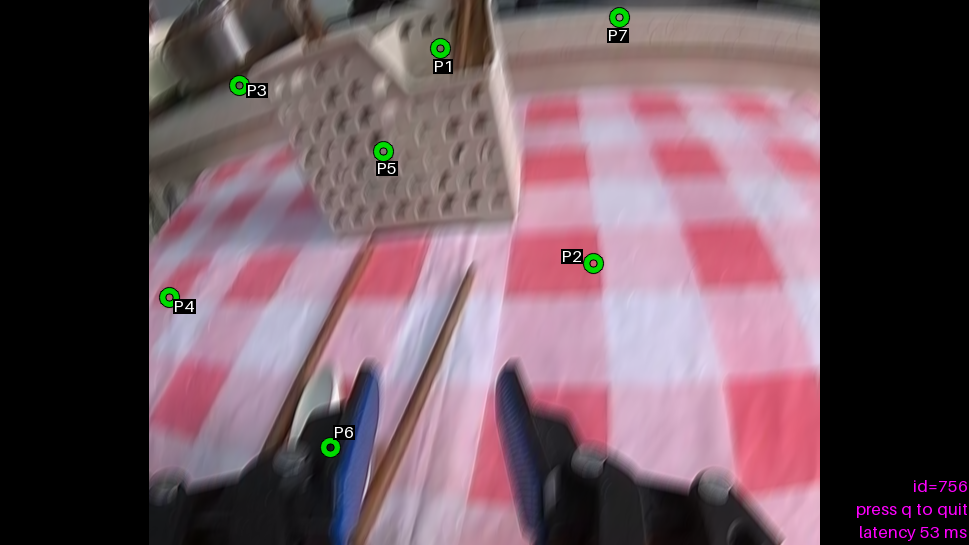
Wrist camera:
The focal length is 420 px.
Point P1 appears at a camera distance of 0.277 metres.
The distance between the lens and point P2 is 0.247 metres.
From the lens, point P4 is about 0.319 metres away.
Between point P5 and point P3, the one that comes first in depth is point P5.
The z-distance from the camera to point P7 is 0.367 metres.
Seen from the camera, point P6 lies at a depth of 0.078 metres.
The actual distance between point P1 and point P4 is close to 0.325 metres.
